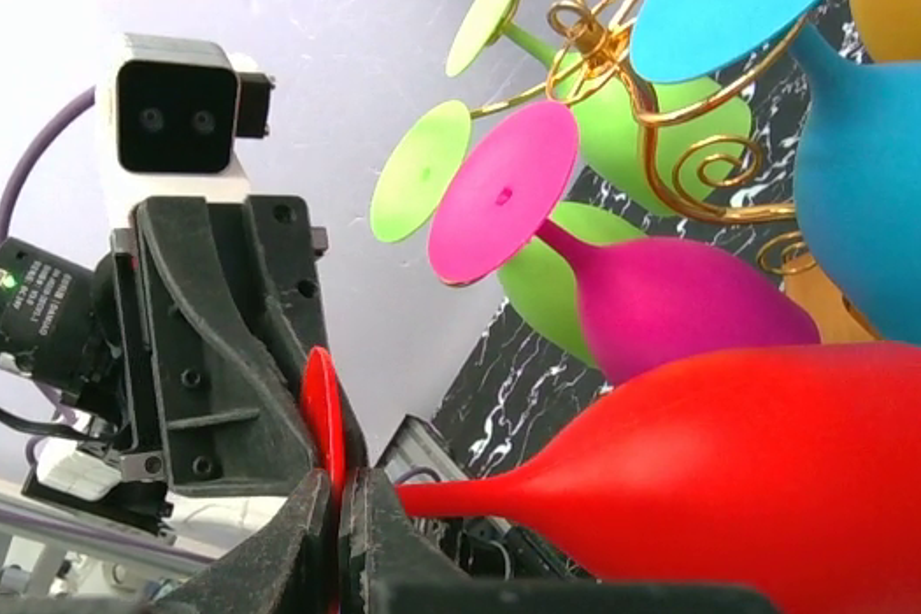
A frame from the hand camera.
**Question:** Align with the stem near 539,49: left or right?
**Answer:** right

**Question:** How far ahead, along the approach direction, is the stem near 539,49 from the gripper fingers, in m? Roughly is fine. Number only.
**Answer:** 0.32

